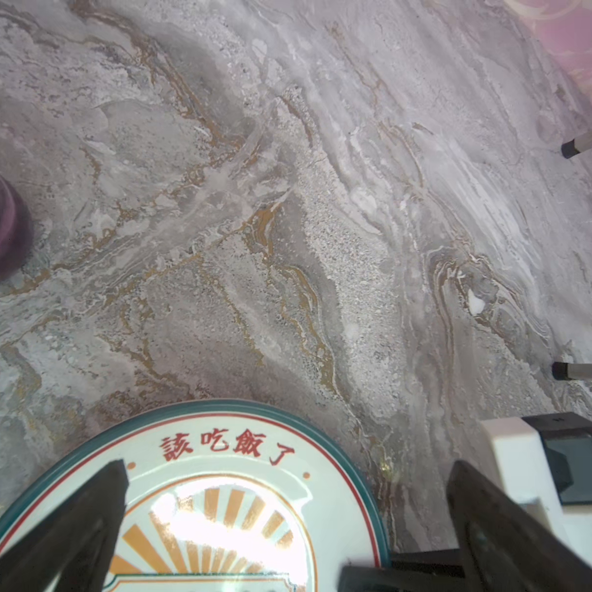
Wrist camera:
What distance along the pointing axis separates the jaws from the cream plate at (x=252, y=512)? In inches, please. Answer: 1.9
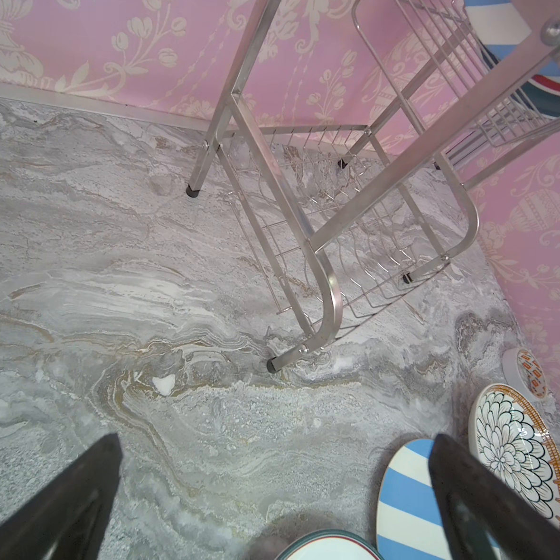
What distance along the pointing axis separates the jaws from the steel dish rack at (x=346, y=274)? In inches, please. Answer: 14.1
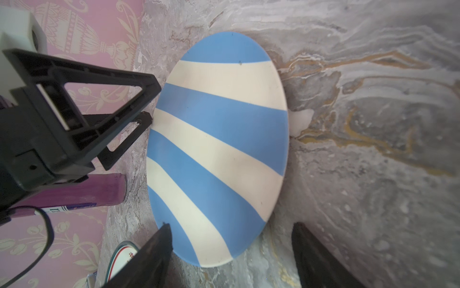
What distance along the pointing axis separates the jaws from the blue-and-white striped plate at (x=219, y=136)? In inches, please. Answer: 2.8
